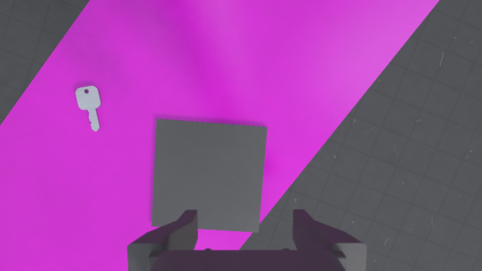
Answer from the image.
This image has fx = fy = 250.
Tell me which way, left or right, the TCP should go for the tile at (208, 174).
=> left
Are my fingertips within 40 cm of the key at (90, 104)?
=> yep
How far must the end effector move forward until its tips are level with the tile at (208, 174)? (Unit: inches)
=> 3 in
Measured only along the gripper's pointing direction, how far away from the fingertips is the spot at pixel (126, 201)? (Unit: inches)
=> 3 in
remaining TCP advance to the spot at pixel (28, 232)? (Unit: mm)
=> 70 mm
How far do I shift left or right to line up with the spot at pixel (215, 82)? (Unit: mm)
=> 26 mm to the left
